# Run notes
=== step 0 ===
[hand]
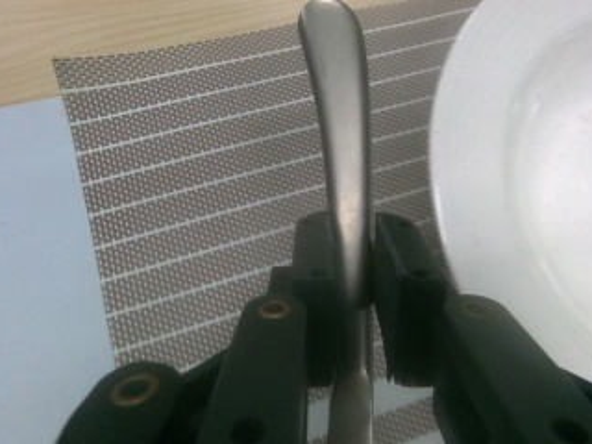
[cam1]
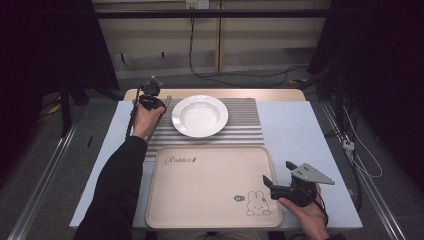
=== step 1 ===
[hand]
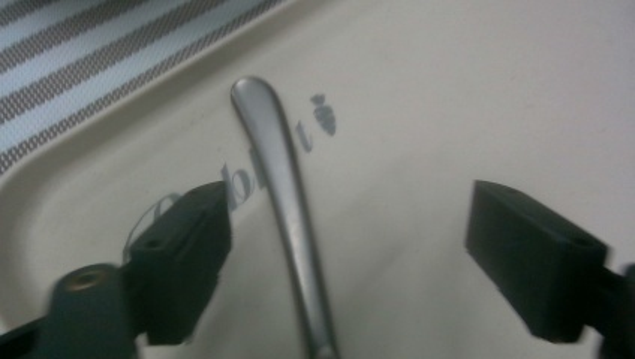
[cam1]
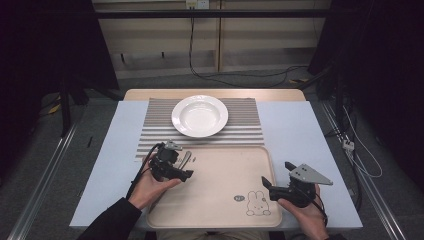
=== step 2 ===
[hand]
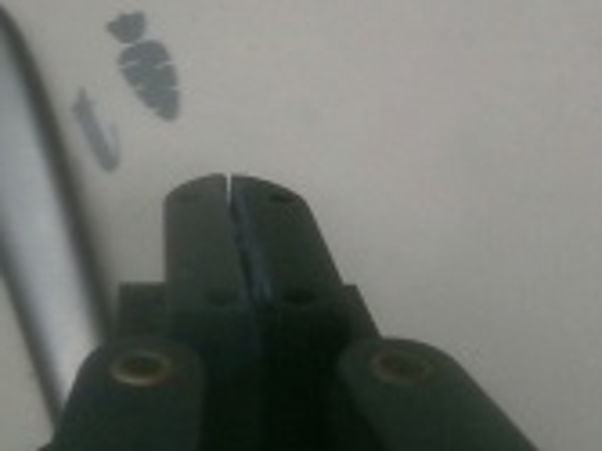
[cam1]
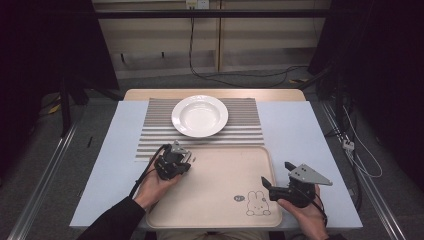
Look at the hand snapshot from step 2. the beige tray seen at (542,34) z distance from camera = 13.9 cm
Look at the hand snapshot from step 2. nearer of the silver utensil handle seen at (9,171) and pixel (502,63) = The silver utensil handle seen at (9,171)
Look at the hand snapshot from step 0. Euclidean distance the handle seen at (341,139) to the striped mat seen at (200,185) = 7.7 cm
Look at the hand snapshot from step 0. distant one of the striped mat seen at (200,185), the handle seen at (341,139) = The striped mat
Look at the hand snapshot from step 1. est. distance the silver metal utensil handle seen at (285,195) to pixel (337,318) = 4.9 cm
